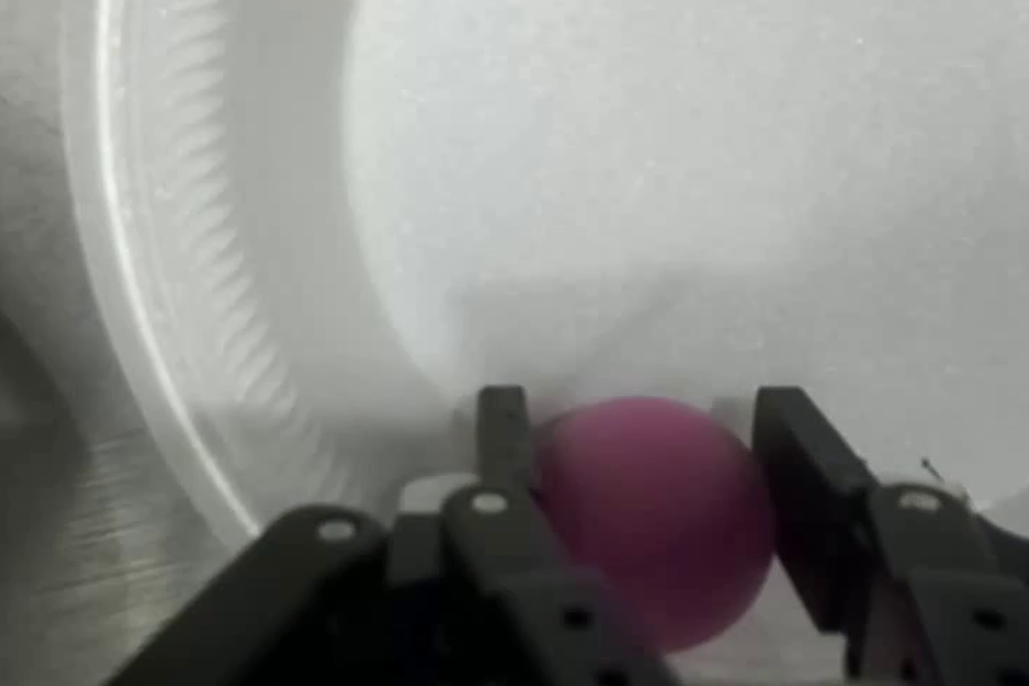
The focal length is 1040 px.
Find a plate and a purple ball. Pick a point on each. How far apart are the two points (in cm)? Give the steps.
Plate: pixel (688, 101), depth: about 16.9 cm
Purple ball: pixel (657, 506), depth: about 14.9 cm
Gap in the image plane: about 6.3 cm
Depth gap = 16.9 - 14.9 = 2.0 cm
Straight-line distance = sqrt(gap in the image plane^2 + depth gap^2) = sqrt(6.3^2 + 2.0^2) = 6.6 cm
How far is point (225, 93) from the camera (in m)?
0.161
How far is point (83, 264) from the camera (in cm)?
17.4
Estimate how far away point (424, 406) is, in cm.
17.5
